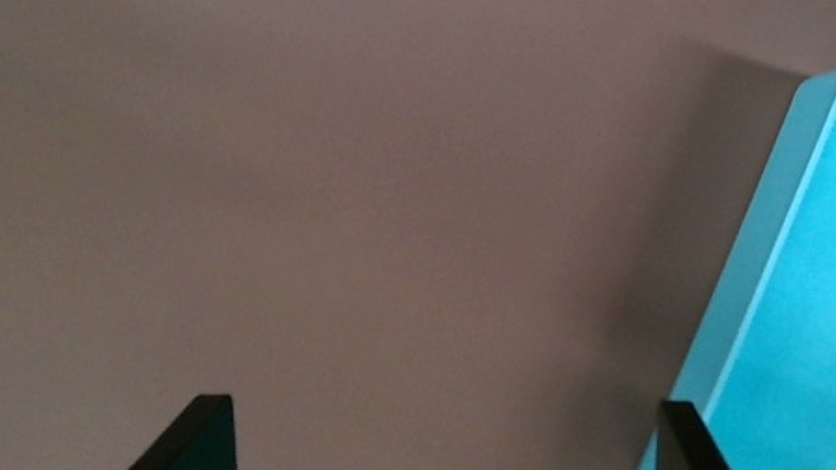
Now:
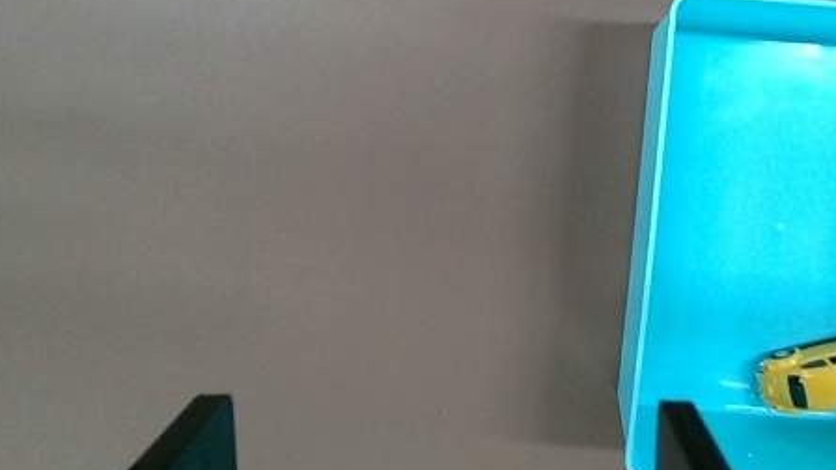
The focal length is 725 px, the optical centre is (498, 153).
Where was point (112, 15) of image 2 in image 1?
out of view
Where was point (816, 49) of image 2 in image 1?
out of view
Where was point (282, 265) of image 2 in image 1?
[303, 232]
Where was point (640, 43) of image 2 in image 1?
[780, 93]
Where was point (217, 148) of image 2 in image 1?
[265, 82]
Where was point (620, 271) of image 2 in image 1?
[679, 345]
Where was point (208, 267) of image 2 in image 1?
[221, 211]
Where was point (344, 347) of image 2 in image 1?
[347, 340]
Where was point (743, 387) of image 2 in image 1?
out of view
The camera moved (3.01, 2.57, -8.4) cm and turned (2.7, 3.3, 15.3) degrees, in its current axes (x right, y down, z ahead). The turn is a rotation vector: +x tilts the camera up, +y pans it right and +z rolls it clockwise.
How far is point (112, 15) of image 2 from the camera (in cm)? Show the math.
Match in image 1: out of view, so can't triangulate
Depth by eye ≈ 55.3 cm
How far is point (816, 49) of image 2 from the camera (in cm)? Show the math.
Match in image 1: out of view, so can't triangulate
Depth by eye ≈ 54.7 cm
